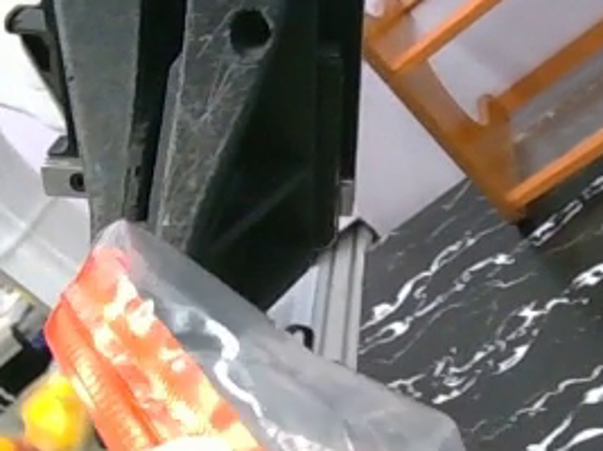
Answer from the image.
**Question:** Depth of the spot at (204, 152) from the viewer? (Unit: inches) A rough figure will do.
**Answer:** About 7in.

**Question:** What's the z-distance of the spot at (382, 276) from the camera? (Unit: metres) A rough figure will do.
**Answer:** About 0.80m.

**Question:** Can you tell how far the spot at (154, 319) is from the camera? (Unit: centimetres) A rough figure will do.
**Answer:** About 11cm.

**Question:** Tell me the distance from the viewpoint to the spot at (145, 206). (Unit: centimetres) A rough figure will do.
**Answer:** About 18cm.

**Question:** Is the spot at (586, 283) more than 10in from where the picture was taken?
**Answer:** Yes.

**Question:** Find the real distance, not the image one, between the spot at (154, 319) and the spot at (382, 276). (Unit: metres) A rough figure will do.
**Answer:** About 0.69m.

